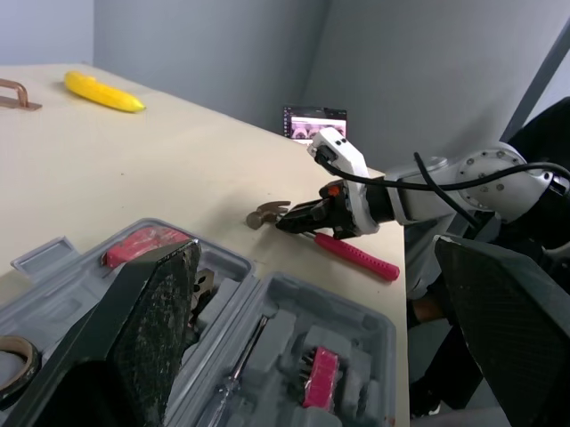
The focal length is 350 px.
### the depth at the screwdriver at (234, 378)? Answer in inches. Format: JSON
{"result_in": 8.4}

### I'm trying to figure out how much farther back point (4, 196) is than point (96, 294). Any idea? Answer in inches. Format: JSON
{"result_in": 3.0}

### checking depth order, point (505, 294) or point (329, 214) nearer the camera? Format: JSON
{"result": "point (505, 294)"}

### Can you tell how much farther the camera is from point (66, 254) than from point (509, 320)? Answer in inches. Format: JSON
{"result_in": 7.1}

### What distance is point (191, 250) from the camera at? Answer in inches. Format: JSON
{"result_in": 3.9}

### how far point (96, 294) from the screwdriver at (234, 378)
Answer in inches. Format: JSON
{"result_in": 4.5}

